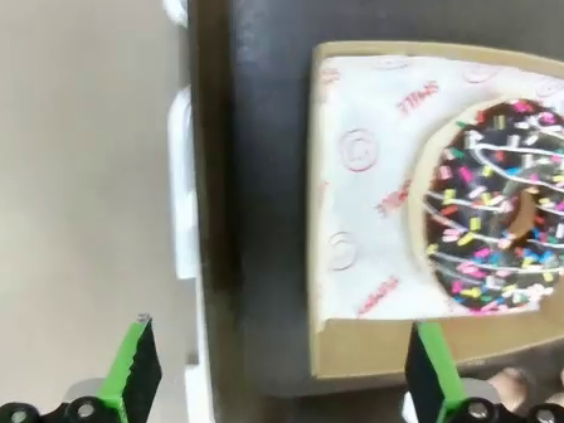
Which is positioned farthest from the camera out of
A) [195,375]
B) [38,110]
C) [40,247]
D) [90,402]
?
[195,375]

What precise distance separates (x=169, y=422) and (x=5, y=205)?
29.6cm

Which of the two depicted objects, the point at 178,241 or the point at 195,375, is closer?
the point at 178,241

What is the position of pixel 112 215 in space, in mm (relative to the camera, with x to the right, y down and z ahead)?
(-154, 4, 398)

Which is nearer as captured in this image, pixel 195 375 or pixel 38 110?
pixel 38 110

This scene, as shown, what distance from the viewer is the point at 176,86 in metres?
0.374

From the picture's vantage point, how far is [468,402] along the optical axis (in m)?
0.094

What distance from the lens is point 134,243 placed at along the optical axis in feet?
1.339

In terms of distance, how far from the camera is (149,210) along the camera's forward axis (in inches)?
15.81

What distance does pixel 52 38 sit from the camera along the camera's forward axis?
346 mm

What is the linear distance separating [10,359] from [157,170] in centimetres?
27.9

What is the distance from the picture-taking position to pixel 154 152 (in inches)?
15.27

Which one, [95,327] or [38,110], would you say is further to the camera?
[95,327]

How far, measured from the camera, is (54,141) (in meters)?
0.371

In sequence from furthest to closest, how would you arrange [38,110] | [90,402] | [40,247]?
[40,247] > [38,110] > [90,402]

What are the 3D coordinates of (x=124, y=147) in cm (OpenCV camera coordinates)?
(-13.9, -5.6, 38.3)

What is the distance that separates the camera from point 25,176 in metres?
0.376

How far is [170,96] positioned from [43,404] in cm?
37.8

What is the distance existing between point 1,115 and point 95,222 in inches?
5.32

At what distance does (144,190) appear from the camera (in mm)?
396

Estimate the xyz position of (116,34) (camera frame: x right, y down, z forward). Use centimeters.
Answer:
(-14.1, -15.2, 35.4)

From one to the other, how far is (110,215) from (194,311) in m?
0.124

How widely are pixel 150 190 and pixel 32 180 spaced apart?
11.5cm
